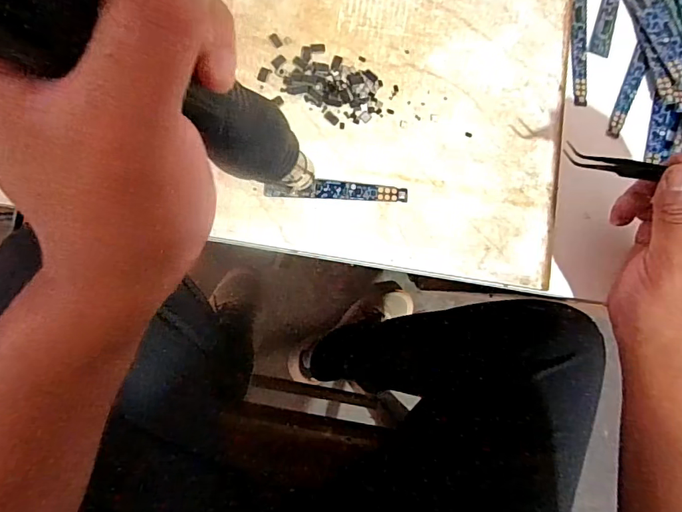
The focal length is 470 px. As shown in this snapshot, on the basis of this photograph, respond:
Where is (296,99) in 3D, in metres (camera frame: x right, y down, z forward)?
(-0.032, -0.114, 0.334)

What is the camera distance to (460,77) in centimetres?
35.1

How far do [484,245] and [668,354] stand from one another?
130 mm

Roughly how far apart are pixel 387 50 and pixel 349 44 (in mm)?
28

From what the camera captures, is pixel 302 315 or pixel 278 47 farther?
pixel 302 315

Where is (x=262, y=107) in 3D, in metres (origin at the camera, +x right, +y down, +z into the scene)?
(-0.039, -0.073, 0.227)

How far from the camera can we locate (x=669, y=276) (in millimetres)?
284

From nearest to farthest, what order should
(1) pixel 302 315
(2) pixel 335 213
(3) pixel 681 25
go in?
(2) pixel 335 213, (3) pixel 681 25, (1) pixel 302 315

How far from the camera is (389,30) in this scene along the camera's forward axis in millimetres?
347

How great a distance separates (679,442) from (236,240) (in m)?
0.32

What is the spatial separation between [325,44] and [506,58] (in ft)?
0.46

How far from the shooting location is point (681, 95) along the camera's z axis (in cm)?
37.1

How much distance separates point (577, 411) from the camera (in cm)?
51.0

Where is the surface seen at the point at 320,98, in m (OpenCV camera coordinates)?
(-0.015, -0.113, 0.332)

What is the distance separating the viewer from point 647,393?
1.068 feet

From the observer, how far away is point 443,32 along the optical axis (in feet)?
1.16

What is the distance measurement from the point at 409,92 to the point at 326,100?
0.06 meters

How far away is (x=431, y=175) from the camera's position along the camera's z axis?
34.2 cm

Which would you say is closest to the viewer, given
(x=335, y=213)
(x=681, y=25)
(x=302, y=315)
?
(x=335, y=213)

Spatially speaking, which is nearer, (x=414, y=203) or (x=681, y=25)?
(x=414, y=203)

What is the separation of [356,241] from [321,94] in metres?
0.11

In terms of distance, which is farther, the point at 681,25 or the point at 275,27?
the point at 681,25

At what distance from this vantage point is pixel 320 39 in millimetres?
338
